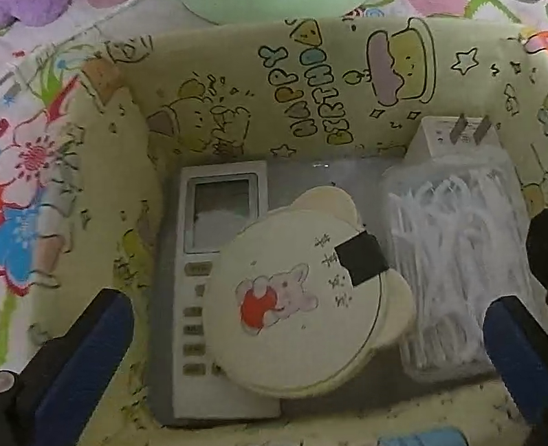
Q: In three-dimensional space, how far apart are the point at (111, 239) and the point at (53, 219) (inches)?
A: Estimated: 1.3 inches.
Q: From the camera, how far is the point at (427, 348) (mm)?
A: It's about 147 millimetres away.
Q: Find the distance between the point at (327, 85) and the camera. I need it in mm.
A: Roughly 176 millimetres.
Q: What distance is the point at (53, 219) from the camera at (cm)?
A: The camera is 12.1 centimetres from the point at (53, 219).
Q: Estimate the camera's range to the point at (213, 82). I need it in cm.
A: The camera is 17.0 centimetres from the point at (213, 82).
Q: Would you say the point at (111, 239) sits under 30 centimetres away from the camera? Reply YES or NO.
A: YES
